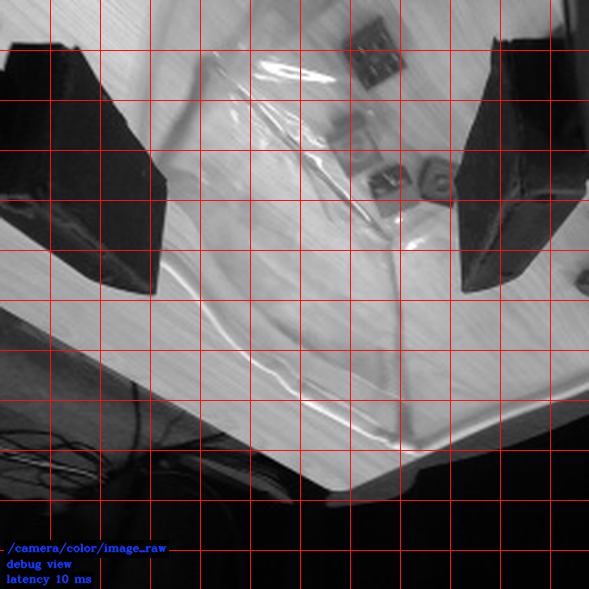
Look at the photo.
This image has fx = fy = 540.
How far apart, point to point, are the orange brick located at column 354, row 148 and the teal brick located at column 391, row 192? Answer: Around 0.041 m, point to point.
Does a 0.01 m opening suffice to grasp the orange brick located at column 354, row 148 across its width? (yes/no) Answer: no
